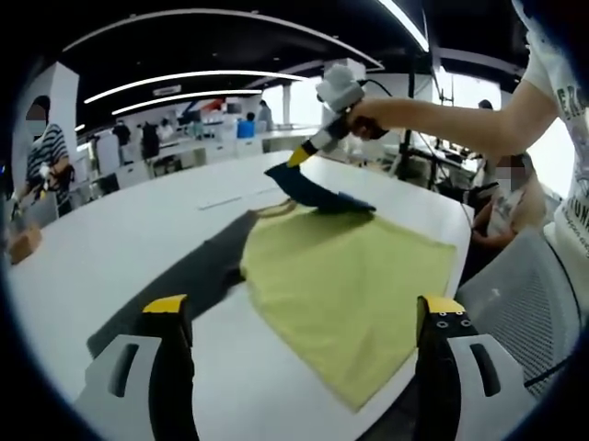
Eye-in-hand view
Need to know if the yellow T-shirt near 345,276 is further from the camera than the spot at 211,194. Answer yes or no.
No.
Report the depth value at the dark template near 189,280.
Maybe 26.1 centimetres.
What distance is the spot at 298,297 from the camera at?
About 26.1 centimetres.
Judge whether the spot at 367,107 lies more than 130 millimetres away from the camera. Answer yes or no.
Yes.
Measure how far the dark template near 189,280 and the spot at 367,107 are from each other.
It comes to 39.0 centimetres.
